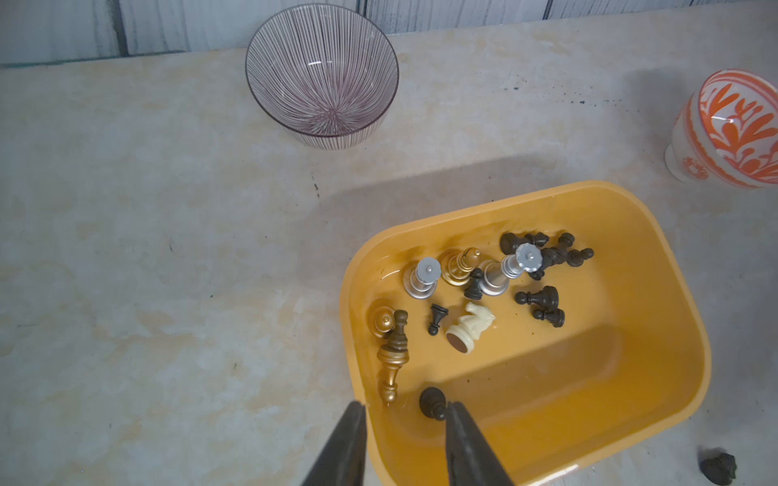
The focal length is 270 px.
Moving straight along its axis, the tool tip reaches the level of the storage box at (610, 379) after 100 mm.
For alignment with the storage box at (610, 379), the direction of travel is right.
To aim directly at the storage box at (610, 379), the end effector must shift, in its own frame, down.
